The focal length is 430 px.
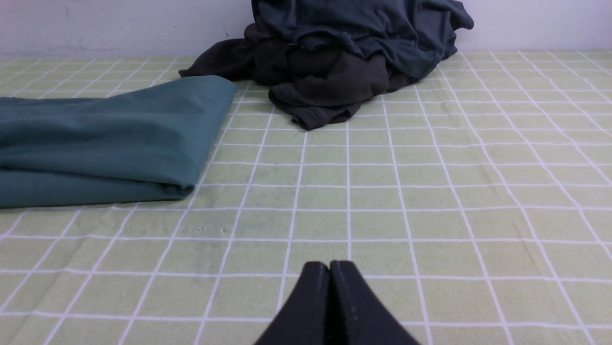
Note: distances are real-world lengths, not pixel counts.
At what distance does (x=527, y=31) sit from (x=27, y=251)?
727mm

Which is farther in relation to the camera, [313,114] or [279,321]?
[313,114]

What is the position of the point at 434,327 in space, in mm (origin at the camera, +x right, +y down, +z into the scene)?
(78, 96, 285)

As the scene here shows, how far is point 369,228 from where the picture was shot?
366mm

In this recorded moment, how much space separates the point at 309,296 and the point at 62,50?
84.8 cm

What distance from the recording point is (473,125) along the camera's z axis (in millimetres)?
506

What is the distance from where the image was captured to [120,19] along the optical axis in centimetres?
73.1

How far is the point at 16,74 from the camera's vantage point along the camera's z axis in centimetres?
71.4

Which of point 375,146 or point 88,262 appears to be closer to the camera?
point 88,262

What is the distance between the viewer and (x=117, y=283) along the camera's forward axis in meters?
0.327

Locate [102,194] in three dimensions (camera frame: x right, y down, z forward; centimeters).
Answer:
(-19.7, 1.3, 40.4)

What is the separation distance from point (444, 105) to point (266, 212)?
29.1 cm

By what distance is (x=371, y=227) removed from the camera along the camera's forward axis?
1.204ft

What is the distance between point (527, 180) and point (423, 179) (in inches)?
3.80

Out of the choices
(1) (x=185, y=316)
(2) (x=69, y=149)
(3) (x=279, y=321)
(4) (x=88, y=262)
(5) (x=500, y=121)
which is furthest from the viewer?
(5) (x=500, y=121)

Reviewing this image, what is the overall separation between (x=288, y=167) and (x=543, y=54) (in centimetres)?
48.9

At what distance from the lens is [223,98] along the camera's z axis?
52.5 cm

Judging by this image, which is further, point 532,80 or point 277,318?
point 532,80

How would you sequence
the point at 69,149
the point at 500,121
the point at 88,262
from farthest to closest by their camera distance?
1. the point at 500,121
2. the point at 69,149
3. the point at 88,262

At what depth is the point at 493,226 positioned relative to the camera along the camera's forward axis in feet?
1.190

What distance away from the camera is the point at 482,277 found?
0.317m

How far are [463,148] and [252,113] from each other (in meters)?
0.261

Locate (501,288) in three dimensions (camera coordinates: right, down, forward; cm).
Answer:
(13.2, 7.7, 30.9)
